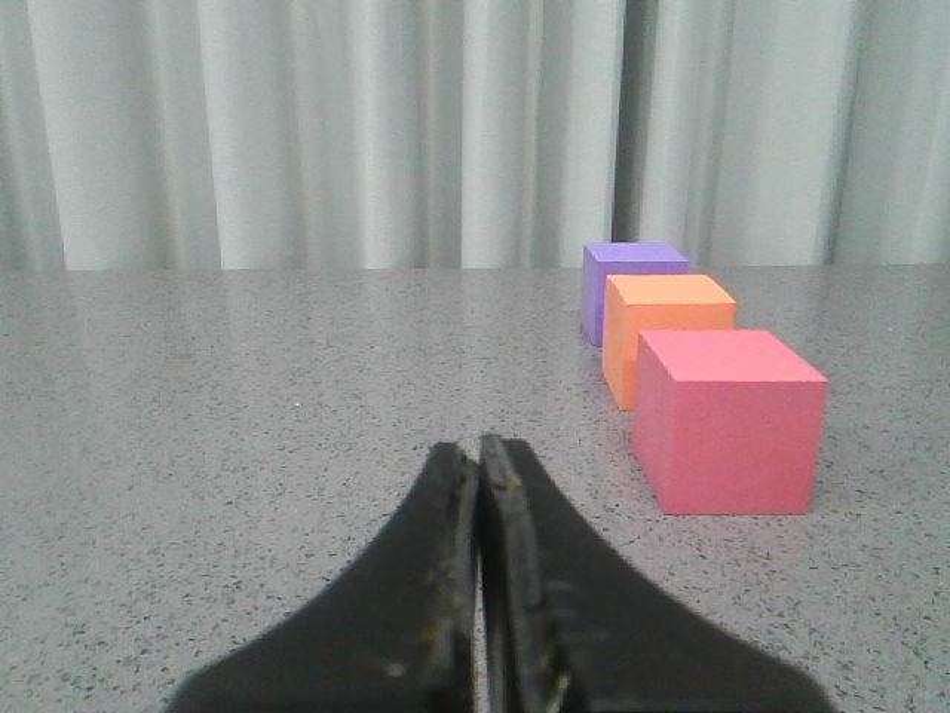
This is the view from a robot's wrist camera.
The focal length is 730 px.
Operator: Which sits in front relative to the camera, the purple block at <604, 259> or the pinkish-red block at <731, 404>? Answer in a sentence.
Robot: Depth-wise, of the purple block at <604, 259> and the pinkish-red block at <731, 404>, the nearer is the pinkish-red block.
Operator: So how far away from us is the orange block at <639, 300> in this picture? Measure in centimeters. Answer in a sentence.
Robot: From the lens, the orange block at <639, 300> is about 38.2 cm away.
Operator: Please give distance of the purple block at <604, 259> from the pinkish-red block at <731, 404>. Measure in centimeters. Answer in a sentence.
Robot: Measured point to point, the purple block at <604, 259> and the pinkish-red block at <731, 404> are 21.2 cm apart.
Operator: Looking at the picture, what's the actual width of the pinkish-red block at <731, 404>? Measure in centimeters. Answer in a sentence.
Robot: The physical width of the pinkish-red block at <731, 404> comes out to 8.1 cm.
